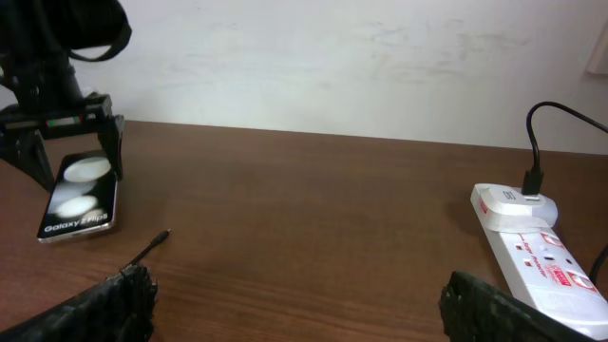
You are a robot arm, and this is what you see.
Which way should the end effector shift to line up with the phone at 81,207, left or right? Left.
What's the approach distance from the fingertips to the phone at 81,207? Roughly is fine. 9 in.
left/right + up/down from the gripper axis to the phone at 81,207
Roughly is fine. Left: 10 in, then down: 4 in.
